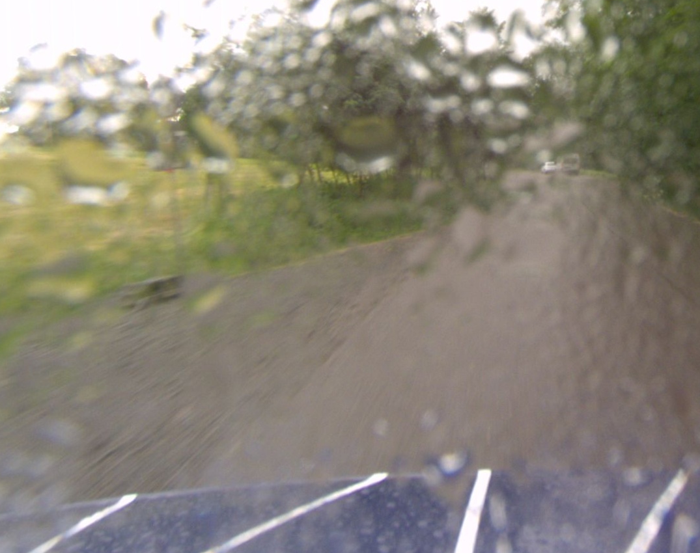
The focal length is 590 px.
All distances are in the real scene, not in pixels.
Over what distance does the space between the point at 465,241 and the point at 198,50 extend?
927 cm

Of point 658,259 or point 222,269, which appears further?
point 222,269

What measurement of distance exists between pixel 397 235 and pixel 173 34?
341 inches

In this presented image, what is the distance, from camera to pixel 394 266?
10.6m

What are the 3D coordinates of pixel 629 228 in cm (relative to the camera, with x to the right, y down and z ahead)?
(701, -110, 1375)

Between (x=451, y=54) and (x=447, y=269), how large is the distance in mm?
18861

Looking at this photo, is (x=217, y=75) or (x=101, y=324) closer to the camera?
(x=101, y=324)

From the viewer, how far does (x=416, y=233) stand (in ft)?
54.9

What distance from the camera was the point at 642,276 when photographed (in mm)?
8205

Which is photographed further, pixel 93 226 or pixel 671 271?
pixel 93 226

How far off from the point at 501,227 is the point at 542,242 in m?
3.85

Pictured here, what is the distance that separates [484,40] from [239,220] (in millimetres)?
18102

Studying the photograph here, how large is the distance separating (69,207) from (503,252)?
14093 millimetres

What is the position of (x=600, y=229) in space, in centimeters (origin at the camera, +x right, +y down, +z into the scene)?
(627, -106, 1386)

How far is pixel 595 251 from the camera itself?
10.6 meters

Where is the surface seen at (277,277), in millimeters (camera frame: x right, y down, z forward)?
(-1067, -26, 10596)

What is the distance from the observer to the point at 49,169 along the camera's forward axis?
3416 cm

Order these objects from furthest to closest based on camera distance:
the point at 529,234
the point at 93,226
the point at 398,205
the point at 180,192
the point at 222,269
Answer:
1. the point at 180,192
2. the point at 398,205
3. the point at 93,226
4. the point at 529,234
5. the point at 222,269

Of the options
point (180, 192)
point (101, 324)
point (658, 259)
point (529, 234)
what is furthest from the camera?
point (180, 192)

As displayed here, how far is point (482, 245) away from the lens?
39.5ft

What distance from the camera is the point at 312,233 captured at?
1362cm

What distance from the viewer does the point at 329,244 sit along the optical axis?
13.6m

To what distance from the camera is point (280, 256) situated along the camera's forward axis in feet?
40.0
